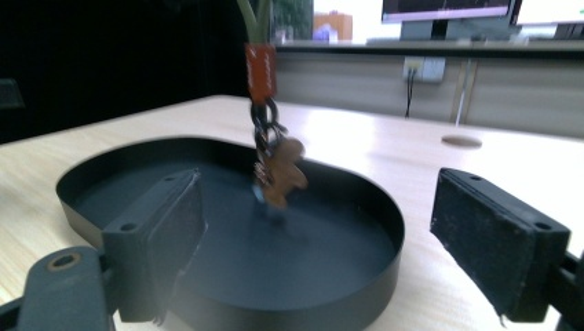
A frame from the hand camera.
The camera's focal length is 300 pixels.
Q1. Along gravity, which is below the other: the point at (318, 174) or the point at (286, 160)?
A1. The point at (318, 174)

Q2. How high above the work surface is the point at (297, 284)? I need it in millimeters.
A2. Approx. 0 mm

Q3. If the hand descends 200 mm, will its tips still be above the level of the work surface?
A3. No

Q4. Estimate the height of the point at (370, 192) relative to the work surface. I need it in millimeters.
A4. Approx. 26 mm

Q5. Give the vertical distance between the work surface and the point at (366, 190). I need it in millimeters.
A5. Approx. 26 mm

